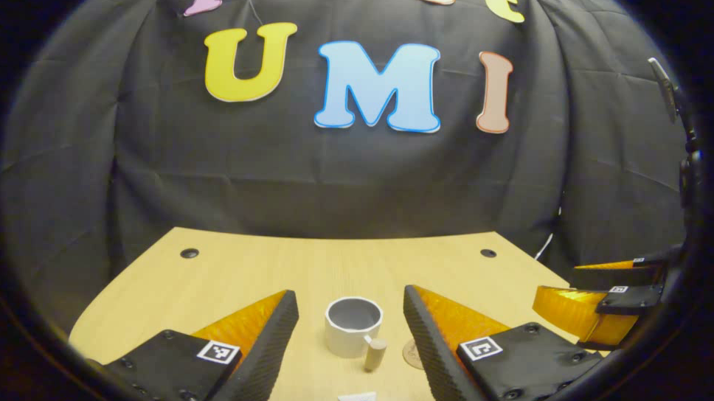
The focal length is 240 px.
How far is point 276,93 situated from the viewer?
51.8 cm

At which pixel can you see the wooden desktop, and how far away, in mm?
(247, 276), 435 mm

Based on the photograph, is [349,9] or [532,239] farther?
[532,239]

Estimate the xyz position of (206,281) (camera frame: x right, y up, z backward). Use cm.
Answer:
(-30.6, -19.6, -38.8)

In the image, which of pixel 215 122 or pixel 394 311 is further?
pixel 215 122

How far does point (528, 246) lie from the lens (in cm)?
77.7

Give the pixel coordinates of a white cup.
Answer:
(352, 327)

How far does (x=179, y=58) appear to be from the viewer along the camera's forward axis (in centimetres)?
41.3

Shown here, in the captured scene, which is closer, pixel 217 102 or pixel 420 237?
pixel 217 102

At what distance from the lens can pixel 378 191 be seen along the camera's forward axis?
63.7cm

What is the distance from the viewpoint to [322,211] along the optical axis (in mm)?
640

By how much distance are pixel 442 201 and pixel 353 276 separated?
364mm

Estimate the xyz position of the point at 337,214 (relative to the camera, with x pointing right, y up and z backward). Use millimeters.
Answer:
(-54, -45, -647)

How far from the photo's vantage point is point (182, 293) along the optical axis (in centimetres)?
33.2

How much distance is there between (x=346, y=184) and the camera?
623 mm

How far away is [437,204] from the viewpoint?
668mm

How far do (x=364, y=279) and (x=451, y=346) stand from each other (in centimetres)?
42.1

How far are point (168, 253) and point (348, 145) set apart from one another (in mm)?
571

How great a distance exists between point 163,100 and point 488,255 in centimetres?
107.6
